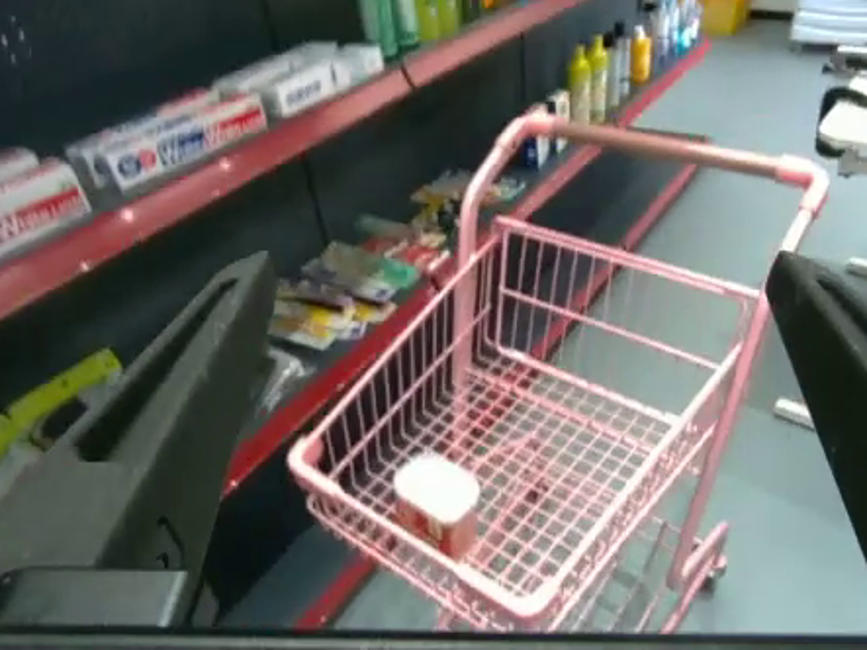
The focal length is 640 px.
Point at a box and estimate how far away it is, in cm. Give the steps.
Location: (141, 159)
Opposite edges: (97, 177), (261, 108)
Size in pixels = sqrt((261 - 97)^2 + (177 - 108)^2) = 178 px
Physical size ≈ 22.5 cm
Depth = focal length * physical size / size in pixels = 640 * 22.5 / 178 = 80.9 cm
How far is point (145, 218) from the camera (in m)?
0.745
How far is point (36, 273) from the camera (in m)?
0.666
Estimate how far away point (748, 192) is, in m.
2.224
